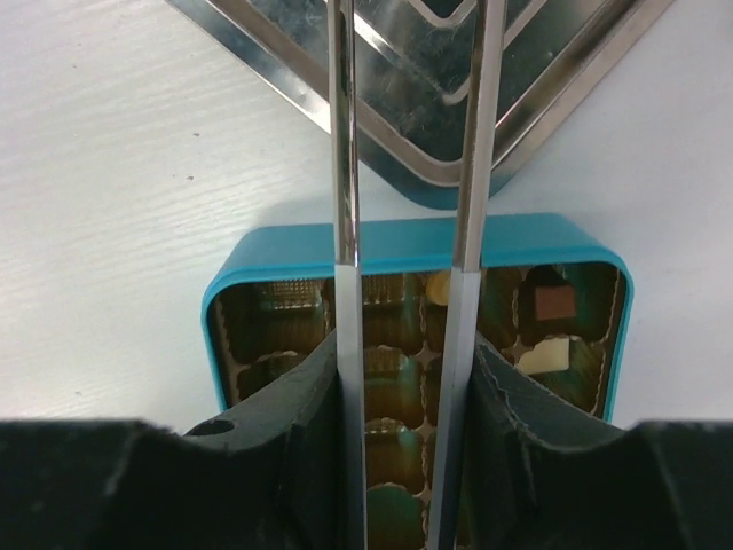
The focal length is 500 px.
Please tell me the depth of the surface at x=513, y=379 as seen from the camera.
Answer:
9.6 centimeters
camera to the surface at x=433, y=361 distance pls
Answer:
24.6 centimeters
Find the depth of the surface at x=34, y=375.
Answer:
28.3 centimeters
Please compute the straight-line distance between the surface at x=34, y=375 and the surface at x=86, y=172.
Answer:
12.1 centimeters
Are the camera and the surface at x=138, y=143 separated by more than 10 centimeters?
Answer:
Yes
